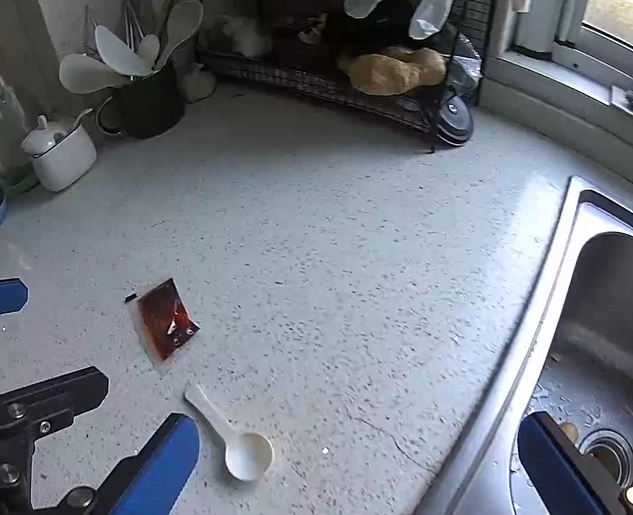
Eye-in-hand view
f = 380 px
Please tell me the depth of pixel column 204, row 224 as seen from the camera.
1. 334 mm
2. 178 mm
1
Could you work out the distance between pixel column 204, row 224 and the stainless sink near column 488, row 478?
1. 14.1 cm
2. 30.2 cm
2
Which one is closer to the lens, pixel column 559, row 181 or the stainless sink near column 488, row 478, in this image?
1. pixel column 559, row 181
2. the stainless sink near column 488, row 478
2
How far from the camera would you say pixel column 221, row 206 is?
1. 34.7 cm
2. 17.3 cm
1
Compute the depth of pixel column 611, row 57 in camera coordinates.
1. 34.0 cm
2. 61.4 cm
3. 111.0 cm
1
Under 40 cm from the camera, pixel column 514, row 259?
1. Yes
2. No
1
